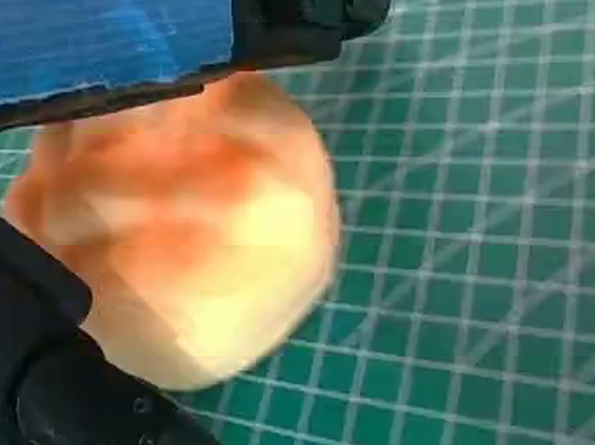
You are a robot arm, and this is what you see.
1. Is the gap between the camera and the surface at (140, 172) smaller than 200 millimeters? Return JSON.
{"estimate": true}
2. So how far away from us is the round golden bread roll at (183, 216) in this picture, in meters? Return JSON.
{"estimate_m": 0.128}
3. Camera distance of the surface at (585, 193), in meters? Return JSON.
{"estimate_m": 0.150}
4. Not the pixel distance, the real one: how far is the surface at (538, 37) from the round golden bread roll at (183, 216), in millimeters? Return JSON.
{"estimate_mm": 104}
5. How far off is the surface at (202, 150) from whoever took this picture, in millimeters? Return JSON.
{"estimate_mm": 131}
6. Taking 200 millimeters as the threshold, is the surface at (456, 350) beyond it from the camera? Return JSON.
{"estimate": false}
